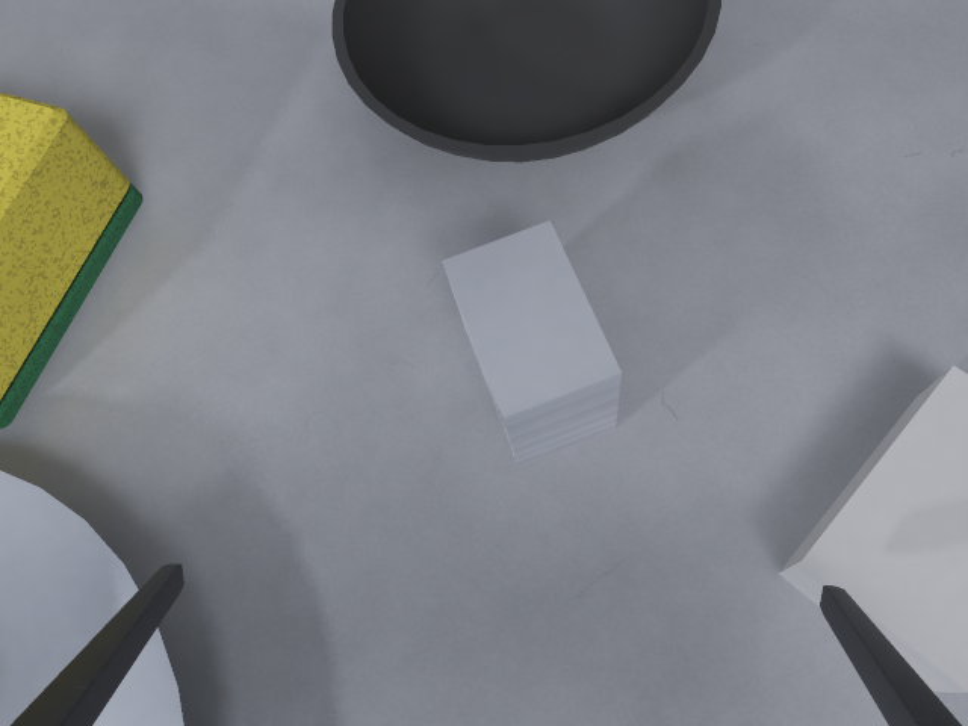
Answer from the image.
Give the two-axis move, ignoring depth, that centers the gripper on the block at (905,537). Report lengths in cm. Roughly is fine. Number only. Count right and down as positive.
(7, 0)

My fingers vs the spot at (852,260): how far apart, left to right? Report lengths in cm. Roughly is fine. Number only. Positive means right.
8

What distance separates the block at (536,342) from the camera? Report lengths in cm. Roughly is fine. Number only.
15

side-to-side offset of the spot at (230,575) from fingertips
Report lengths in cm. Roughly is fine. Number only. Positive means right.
-6

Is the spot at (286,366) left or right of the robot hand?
left

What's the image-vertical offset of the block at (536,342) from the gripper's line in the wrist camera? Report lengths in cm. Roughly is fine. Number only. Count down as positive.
-3

